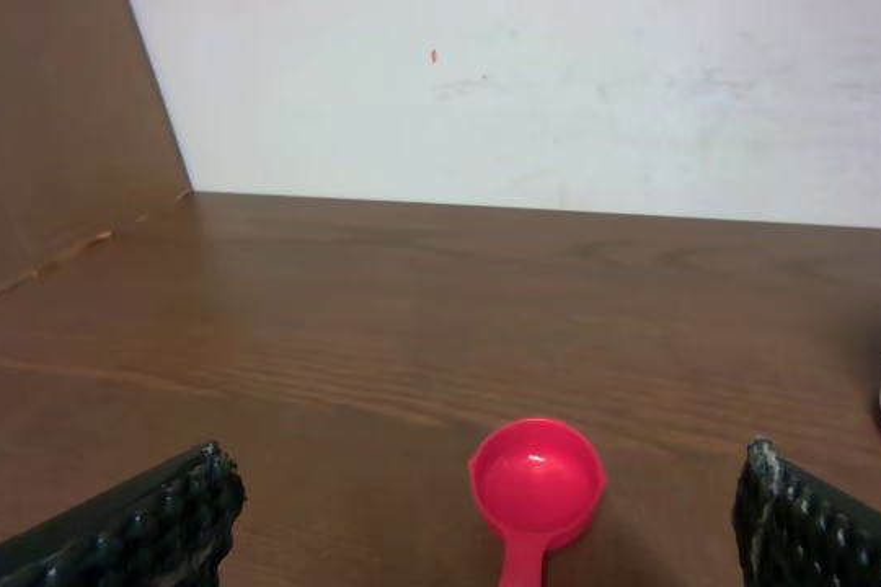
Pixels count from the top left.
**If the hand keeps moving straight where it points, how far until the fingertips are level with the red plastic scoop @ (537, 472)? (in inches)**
5.5 inches.

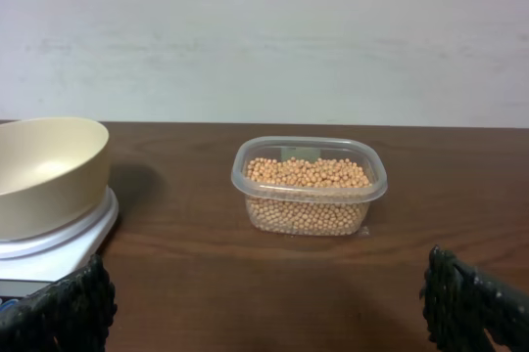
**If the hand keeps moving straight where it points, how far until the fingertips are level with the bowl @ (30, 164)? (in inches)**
10.6 inches.

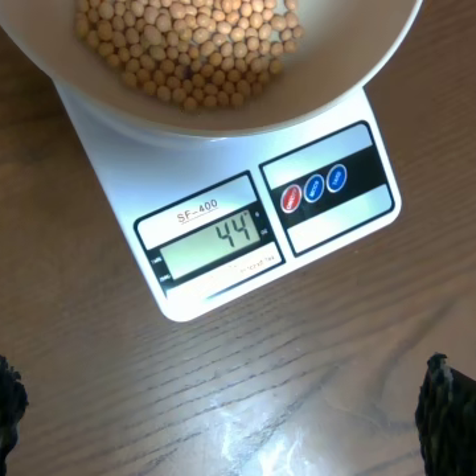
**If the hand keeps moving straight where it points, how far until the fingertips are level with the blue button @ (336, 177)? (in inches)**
6.3 inches.

